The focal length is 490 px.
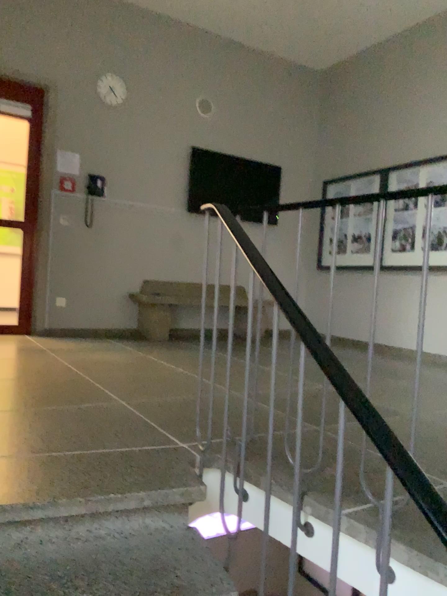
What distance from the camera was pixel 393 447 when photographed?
0.85 meters

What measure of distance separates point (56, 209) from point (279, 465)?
380 centimetres

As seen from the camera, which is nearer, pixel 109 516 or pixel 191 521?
pixel 109 516

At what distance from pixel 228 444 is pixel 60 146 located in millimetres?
3927

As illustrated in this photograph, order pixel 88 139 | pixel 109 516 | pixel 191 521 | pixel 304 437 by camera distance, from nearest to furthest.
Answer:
1. pixel 109 516
2. pixel 191 521
3. pixel 304 437
4. pixel 88 139

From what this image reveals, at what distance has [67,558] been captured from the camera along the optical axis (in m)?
1.38

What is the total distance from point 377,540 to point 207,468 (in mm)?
1046

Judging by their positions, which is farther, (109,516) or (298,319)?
(109,516)

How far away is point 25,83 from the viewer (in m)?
4.75

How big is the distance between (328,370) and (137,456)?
1.03 meters

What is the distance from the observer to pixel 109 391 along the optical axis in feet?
8.80

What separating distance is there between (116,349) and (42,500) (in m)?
2.77

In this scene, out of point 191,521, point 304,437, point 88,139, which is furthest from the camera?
point 88,139

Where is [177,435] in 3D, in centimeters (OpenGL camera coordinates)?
(-19, -59, -203)

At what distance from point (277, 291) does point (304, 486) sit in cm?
90

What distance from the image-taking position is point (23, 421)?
6.74 feet

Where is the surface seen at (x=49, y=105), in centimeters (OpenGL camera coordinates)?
(-170, 182, -482)

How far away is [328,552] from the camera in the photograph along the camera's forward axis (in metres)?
1.46

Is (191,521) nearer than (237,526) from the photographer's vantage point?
No

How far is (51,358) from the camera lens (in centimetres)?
348

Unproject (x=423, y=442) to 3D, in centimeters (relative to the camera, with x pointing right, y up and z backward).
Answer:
(78, -59, -192)

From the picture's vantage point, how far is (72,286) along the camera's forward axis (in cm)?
498

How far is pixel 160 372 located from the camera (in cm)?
332
